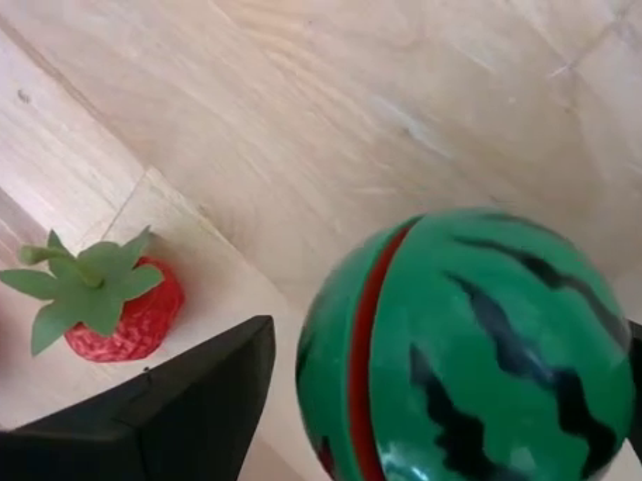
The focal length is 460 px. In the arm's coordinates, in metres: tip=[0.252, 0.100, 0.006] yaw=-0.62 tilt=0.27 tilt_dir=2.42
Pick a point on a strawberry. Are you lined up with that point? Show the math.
Strawberry: pixel (113, 290)
Where the gripper would land: (431, 333)
Offset right in the image ≈ -0.081 m
Offset up in the image ≈ 0.007 m
Image right, in the arm's axes = (cos(yaw), sin(yaw)) = (cos(-0.62), sin(-0.62)) = (0.814, -0.581)
Image up, in the arm's axes = (-sin(yaw), cos(yaw)) = (0.581, 0.814)
Move = offset right × image right + offset up × image up = -0.081 × (0.814, -0.581) + 0.007 × (0.581, 0.814) = (-0.062, 0.053) m
New position = tip + move = (0.252, 0.100) + (-0.062, 0.053) = (0.190, 0.153) m
Length of the move = √((-0.062)² + 0.053²) = 0.082 m
Lined up (within 0.02 m)? 0.082 ≥ 0.02, so no
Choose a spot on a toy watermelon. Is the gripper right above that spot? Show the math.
Toy watermelon: pixel (465, 379)
Where the gripper would land: (431, 333)
Offset right in the image ≈ 0.012 m
Offset up in the image ≈ 0.015 m (as if seen from straight overhead; perspective puts the point's pixel below the landing spot)
Image right, in the arm's axes = (cos(yaw), sin(yaw)) = (cos(-0.62), sin(-0.62)) = (0.814, -0.581)
Image up, in the arm's axes = (-sin(yaw), cos(yaw)) = (0.581, 0.814)
Move = offset right × image right + offset up × image up = 0.012 × (0.814, -0.581) + 0.015 × (0.581, 0.814) = (0.018, 0.005) m
New position = tip + move = (0.252, 0.100) + (0.018, 0.005) = (0.270, 0.105) m
Length of the move = √(0.018² + 0.005²) = 0.019 m
Lined up (within 0.02 m)? 0.019 < 0.02, so yes
